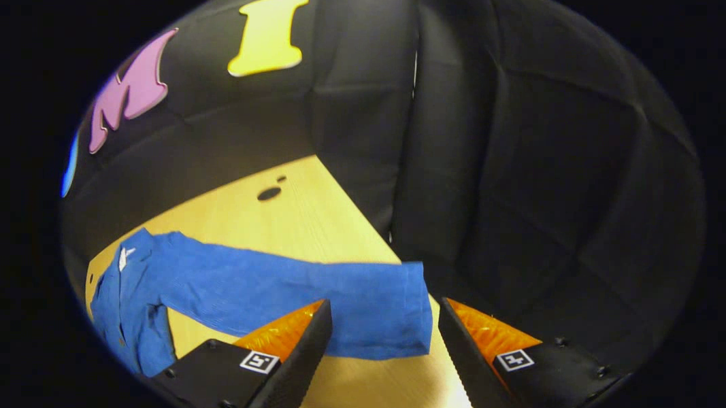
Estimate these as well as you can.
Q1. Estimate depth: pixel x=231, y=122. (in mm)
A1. 434 mm

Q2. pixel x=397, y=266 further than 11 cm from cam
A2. yes

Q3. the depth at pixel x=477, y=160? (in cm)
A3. 52.4 cm

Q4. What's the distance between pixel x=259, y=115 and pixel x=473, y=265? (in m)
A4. 0.820 m

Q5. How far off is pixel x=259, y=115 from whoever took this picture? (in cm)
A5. 46.0 cm

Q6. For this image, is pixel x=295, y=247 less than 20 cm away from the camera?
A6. no

